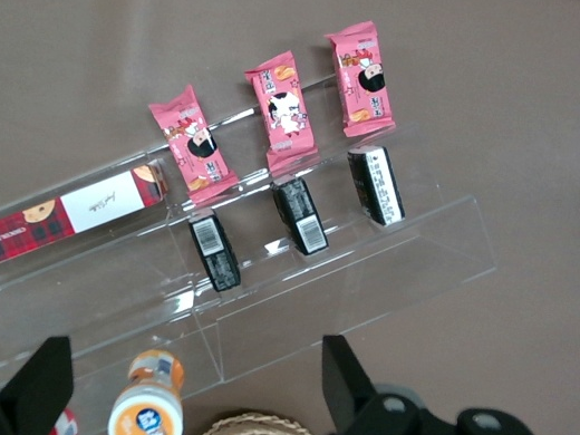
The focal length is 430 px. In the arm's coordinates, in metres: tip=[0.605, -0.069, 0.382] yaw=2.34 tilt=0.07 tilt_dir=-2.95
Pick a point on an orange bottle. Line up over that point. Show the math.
Orange bottle: at (146, 415)
Going straight down, the gripper lands at: (208, 231)
Error right in the picture ≈ -0.047 m
Error up in the picture ≈ -0.124 m
Picture right, in the arm's axes = (cos(yaw), sin(yaw)) = (cos(2.34), sin(2.34)) = (-0.696, 0.718)
Picture up, in the arm's axes = (-sin(yaw), cos(yaw)) = (-0.718, -0.696)
Move = error right × picture right + error up × picture up = -0.047 × (-0.696, 0.718) + (-0.124) × (-0.718, -0.696) = (0.122, 0.053) m
Target = tip + move = (0.605, -0.069) + (0.122, 0.053) = (0.727, -0.016) m
Length of the move = √(0.122² + 0.053²) = 0.133 m
Lined up before moving (within 0.02 m)? 0.133 ≥ 0.02, so no
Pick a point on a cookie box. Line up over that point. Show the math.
Cookie box: at (46, 223)
Going straight down, the gripper lands at: (208, 231)
Error right in the picture ≈ -0.160 m
Error up in the picture ≈ 0.007 m
Picture right, in the arm's axes = (cos(yaw), sin(yaw)) = (cos(2.34), sin(2.34)) = (-0.696, 0.718)
Picture up, in the arm's axes = (-sin(yaw), cos(yaw)) = (-0.718, -0.696)
Move = error right × picture right + error up × picture up = -0.160 × (-0.696, 0.718) + 0.007 × (-0.718, -0.696) = (0.106, -0.120) m
Target = tip + move = (0.605, -0.069) + (0.106, -0.120) = (0.711, -0.189) m
Length of the move = √(0.106² + (-0.120)²) = 0.160 m
Lined up before moving (within 0.02 m)? 0.160 ≥ 0.02, so no
